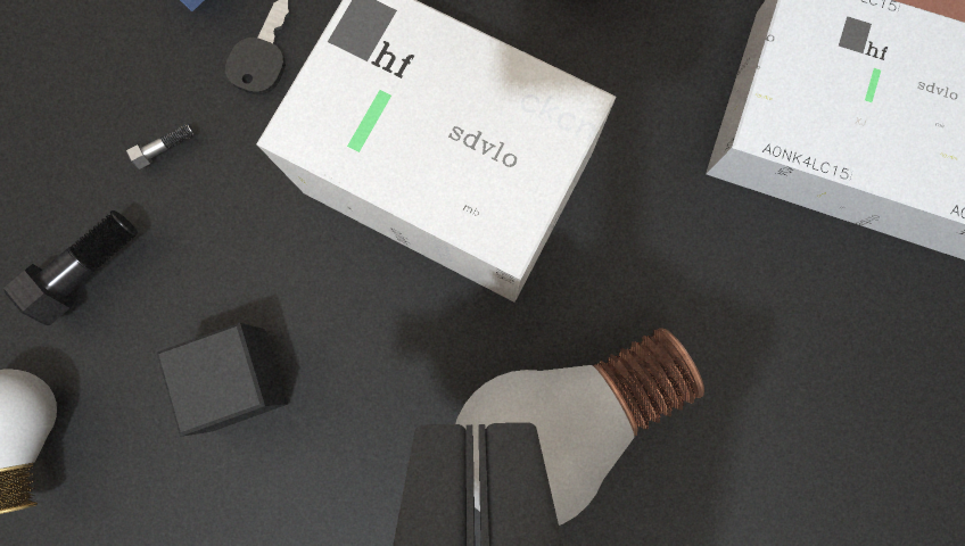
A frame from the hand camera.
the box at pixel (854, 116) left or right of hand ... Right
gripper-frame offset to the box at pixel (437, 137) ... Left 10 mm, up 18 mm and forward 106 mm
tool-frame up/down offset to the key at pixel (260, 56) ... Up 22 mm
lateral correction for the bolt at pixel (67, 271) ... Left
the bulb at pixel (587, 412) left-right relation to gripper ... Right
